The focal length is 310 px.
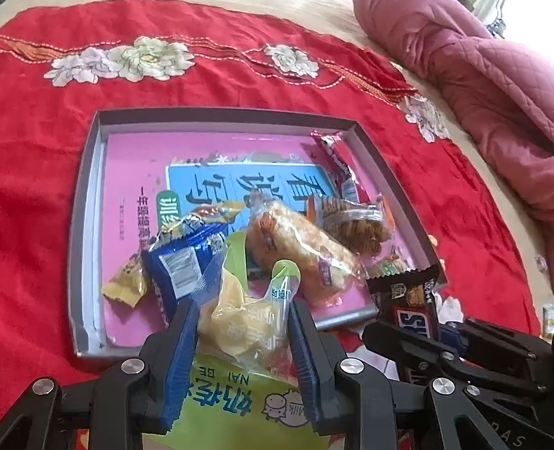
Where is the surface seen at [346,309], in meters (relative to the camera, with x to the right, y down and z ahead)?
(0.057, 0.068, 0.241)

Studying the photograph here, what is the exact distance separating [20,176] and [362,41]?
32.56 inches

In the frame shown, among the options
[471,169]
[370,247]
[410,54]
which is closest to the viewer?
[370,247]

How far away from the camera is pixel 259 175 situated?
0.295 meters

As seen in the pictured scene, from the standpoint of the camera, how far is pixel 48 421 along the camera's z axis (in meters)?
0.045

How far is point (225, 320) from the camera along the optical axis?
10.2 cm

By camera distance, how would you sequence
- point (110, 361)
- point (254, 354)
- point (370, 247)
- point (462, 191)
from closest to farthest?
point (254, 354) < point (110, 361) < point (370, 247) < point (462, 191)

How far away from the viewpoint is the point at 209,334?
0.105m

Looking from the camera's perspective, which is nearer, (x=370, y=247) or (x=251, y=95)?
(x=370, y=247)

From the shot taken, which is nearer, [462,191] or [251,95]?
[251,95]

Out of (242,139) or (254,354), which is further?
(242,139)

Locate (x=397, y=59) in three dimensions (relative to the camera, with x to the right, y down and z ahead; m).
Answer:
(0.333, -0.437, 0.692)

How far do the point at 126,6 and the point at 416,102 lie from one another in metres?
0.562

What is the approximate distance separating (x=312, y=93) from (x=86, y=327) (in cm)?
39.6

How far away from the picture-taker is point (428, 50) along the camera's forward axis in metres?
0.620

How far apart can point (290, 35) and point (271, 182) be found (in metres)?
0.384

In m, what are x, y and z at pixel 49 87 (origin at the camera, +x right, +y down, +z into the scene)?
(-0.271, -0.170, 0.270)

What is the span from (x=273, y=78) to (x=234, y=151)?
16.9 cm

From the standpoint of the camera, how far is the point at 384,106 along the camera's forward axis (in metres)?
0.468

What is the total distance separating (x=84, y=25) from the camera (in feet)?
1.180

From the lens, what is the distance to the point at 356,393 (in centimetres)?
7.0

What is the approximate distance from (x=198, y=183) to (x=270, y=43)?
356 millimetres

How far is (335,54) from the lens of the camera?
50.2cm
